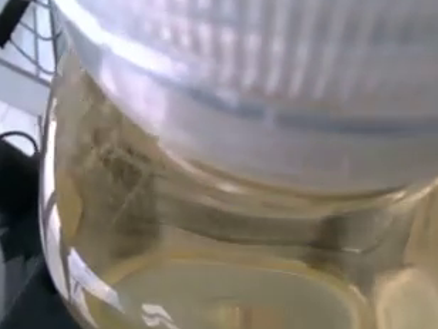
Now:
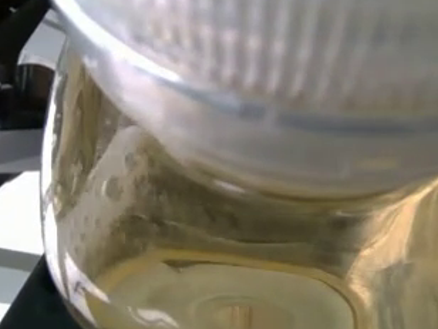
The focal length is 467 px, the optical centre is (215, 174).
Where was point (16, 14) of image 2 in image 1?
out of view
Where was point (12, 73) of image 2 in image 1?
out of view
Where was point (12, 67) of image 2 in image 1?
out of view
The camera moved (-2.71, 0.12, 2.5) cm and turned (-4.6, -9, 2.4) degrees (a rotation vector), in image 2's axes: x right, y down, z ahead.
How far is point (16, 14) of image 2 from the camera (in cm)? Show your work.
Same point in image 1: out of view, so can't triangulate
Depth ≈ 40.7 cm
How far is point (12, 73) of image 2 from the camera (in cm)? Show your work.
Same point in image 1: out of view, so can't triangulate
Depth ≈ 40.6 cm
